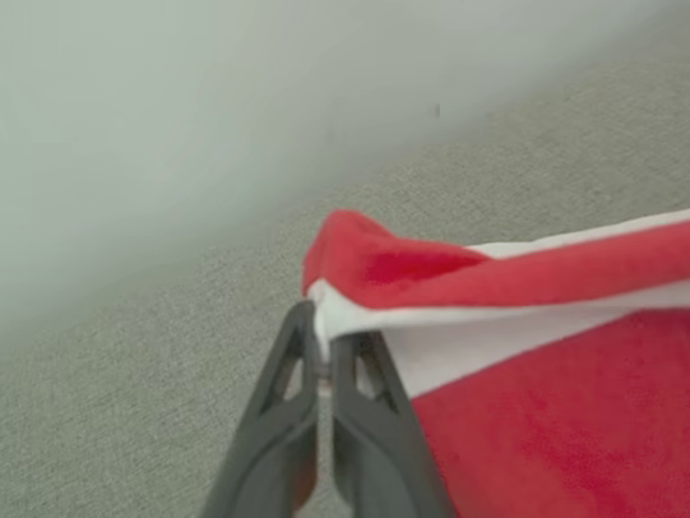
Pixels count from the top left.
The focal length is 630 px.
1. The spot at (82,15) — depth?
29.7 cm
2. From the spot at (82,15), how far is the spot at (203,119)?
8.5 cm
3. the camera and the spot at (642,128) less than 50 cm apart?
Yep
